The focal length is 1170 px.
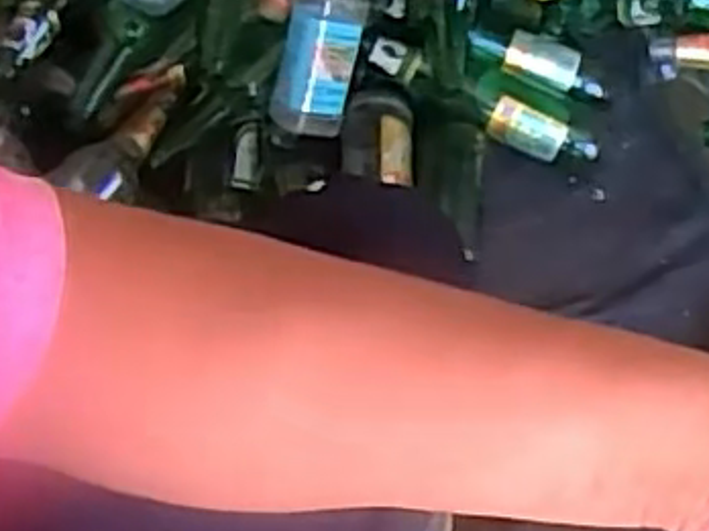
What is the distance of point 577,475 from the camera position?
35.9 cm

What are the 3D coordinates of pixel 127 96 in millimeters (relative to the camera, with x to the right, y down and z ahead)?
(-207, -156, 1093)

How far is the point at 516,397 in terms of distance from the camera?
35.5cm

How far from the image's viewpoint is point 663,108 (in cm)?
114.2

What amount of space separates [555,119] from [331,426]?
769 mm

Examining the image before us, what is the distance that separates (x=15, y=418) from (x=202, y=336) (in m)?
0.07

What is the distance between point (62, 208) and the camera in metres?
0.41

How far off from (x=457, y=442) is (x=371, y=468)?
1.35 inches

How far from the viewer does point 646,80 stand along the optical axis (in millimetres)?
1160

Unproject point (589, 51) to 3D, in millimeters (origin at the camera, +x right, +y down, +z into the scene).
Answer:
(239, -216, 1167)

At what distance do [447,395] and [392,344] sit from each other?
25 mm

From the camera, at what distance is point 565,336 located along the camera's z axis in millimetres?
361

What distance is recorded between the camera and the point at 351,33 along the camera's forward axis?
1.02m

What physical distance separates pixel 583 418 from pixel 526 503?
0.145 feet

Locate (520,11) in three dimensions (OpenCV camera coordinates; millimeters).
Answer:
(168, -256, 1167)

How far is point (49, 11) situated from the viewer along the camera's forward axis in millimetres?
1003

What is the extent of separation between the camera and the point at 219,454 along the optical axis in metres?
0.39

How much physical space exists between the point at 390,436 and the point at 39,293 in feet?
0.41
